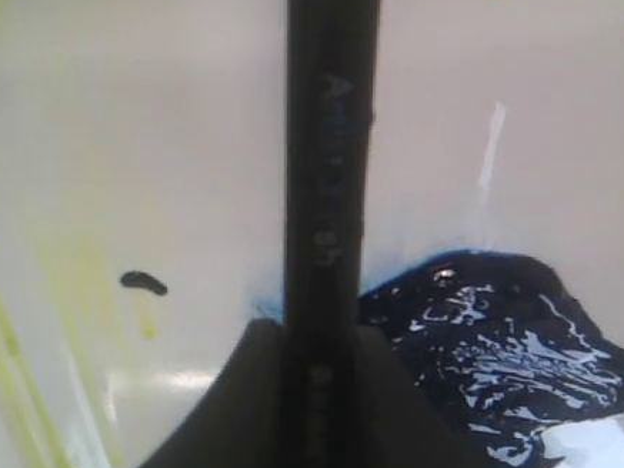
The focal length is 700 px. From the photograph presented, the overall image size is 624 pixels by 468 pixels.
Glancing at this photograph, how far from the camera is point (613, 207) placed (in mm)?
165

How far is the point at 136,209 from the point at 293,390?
0.192 ft

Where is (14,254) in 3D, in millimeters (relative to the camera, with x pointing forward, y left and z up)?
(144, 60, -4)

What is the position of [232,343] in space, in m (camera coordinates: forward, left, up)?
(0.164, 0.019, -0.025)

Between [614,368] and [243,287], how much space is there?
0.10 m

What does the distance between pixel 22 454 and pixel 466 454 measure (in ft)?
0.42

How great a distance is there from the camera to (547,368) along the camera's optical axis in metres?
0.17

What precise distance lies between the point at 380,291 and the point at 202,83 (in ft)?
0.20

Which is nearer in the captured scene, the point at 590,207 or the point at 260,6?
the point at 260,6

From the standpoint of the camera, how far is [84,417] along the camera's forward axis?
16.8cm

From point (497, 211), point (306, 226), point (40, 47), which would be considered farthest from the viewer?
point (497, 211)

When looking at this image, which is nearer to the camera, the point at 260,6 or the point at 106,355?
the point at 260,6

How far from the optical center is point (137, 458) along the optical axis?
0.18m

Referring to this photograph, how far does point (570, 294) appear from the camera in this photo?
0.571 feet

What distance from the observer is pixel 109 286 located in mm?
151

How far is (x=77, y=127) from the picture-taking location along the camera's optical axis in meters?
0.13

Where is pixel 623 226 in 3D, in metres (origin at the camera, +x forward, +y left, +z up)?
(0.168, -0.074, 0.002)

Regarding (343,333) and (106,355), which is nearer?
(343,333)

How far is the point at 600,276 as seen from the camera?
0.17 metres

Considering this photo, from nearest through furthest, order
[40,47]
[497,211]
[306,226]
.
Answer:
[306,226], [40,47], [497,211]

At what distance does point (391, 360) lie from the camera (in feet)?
0.35

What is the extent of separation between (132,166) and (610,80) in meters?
0.10

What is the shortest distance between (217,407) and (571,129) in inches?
4.02
